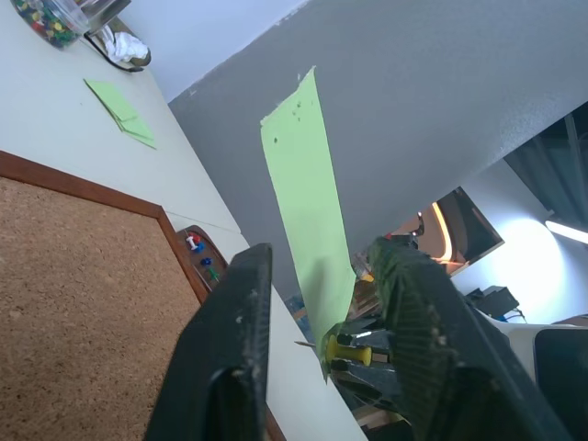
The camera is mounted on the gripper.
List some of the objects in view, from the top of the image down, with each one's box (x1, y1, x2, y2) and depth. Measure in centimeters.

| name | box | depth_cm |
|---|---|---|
| clear plastic jar | [11, 0, 89, 49] | 36.8 |
| green paper piece | [261, 68, 356, 360] | 10.9 |
| green paper piece | [85, 80, 139, 121] | 43.7 |
| cork board | [0, 177, 198, 441] | 19.7 |
| brown wooden tray | [176, 225, 228, 292] | 40.1 |

